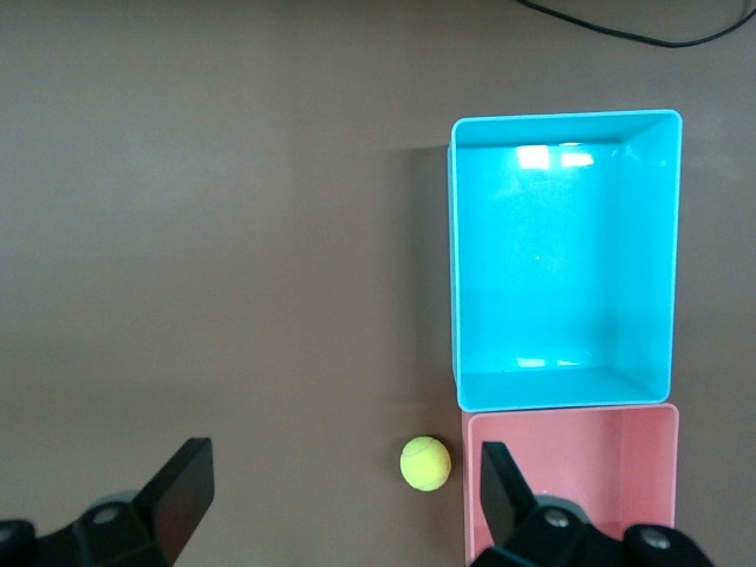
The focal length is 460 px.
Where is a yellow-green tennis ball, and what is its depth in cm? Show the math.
Location: (427, 461)
Endpoints: (425, 436), (425, 490)
Size in pixels = 490 − 436 = 54 px
Actual size ≈ 6.6 cm
Distance = focal length × actual size / size in pixels = 460 × 6.6 / 54 = 56.2 cm
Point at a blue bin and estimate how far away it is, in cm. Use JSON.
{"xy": [562, 200], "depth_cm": 57.9}
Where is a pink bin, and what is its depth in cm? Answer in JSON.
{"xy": [607, 460], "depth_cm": 61.4}
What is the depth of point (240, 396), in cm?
61.1
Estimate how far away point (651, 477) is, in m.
0.557
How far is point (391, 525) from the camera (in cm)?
63.4
